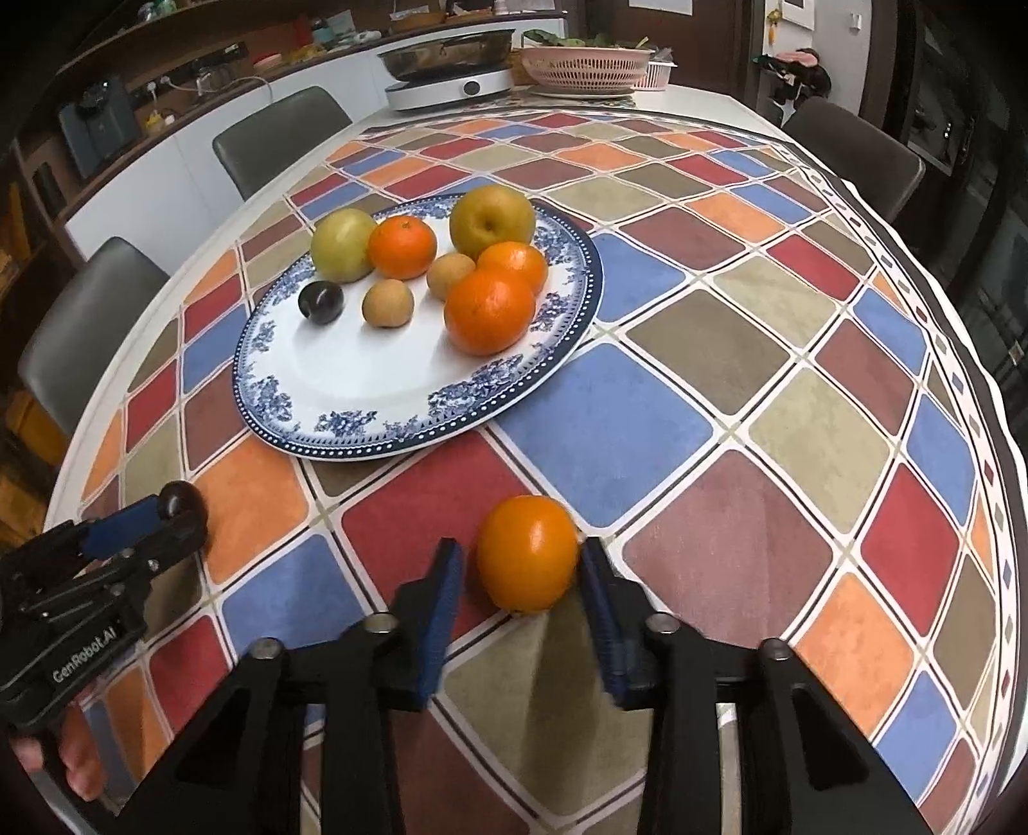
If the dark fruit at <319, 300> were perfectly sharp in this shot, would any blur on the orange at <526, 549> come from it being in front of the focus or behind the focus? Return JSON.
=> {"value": "in front of the focus"}
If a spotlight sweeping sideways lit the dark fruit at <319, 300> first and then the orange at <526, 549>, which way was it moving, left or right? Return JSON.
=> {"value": "right"}
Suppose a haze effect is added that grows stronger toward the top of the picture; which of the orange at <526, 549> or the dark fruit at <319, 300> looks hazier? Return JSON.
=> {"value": "the dark fruit"}
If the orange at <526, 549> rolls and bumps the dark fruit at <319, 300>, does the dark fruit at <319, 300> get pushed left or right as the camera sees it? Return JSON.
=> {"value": "left"}
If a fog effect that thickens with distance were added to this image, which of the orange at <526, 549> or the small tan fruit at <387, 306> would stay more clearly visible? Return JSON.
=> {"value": "the orange"}
